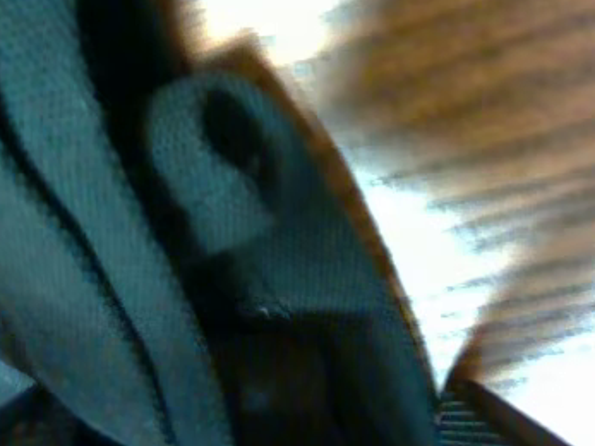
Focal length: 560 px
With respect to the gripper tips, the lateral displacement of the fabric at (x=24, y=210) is 1 inch left.
